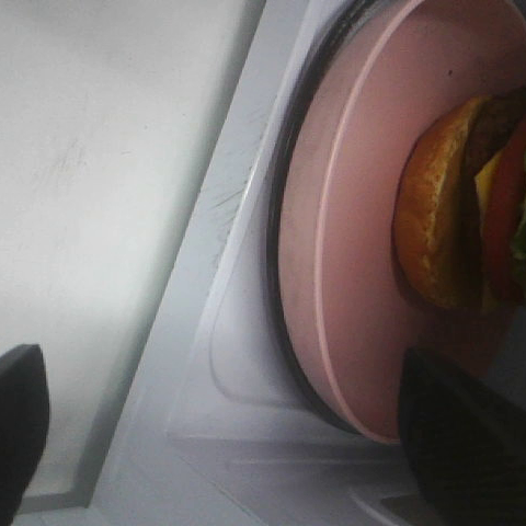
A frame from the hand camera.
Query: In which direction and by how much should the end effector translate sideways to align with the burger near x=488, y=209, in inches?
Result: 4.5 inches to the right
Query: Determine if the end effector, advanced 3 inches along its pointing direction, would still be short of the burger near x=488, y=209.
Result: yes
